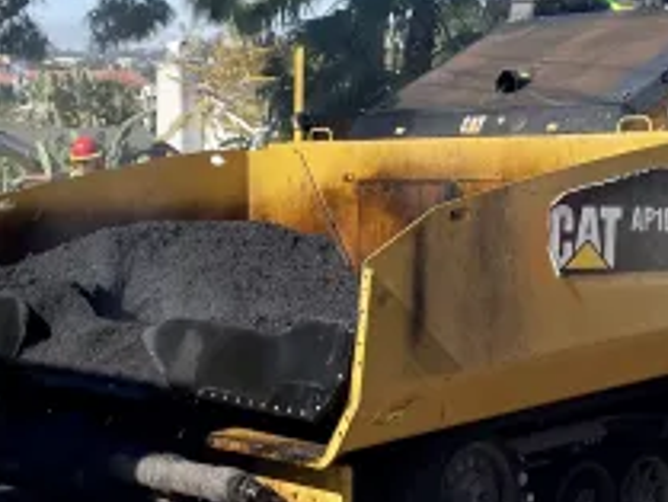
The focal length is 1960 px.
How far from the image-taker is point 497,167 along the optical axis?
7.43 meters

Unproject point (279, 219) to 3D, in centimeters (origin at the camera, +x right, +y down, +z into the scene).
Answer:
(-22, -13, 805)

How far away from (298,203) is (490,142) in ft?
3.01

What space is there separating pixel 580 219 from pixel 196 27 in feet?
34.8

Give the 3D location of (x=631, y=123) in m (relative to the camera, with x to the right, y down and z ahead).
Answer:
(1.13, -0.49, 7.47)

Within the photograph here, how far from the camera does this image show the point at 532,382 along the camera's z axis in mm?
6538

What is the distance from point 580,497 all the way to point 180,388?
1.67 metres

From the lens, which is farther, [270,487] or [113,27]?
[113,27]

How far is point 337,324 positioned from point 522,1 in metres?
3.75

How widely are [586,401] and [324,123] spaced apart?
2332mm

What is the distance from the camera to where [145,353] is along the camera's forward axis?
6.69 metres

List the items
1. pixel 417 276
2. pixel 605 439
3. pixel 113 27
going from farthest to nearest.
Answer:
pixel 113 27 > pixel 605 439 > pixel 417 276

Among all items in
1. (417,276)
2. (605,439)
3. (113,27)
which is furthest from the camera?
(113,27)

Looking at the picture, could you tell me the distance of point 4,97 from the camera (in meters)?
30.4

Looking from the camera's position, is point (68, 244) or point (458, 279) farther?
point (68, 244)

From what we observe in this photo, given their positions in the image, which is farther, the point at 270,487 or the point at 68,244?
the point at 68,244

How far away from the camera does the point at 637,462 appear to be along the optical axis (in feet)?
24.1

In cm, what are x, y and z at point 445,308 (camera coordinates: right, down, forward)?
(35, 18, 615)

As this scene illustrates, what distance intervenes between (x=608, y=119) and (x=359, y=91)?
10129 millimetres

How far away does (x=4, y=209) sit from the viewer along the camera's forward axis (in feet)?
26.1

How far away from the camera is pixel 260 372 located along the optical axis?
6.21m

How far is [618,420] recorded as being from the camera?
23.4 ft

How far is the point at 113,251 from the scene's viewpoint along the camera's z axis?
7.55m
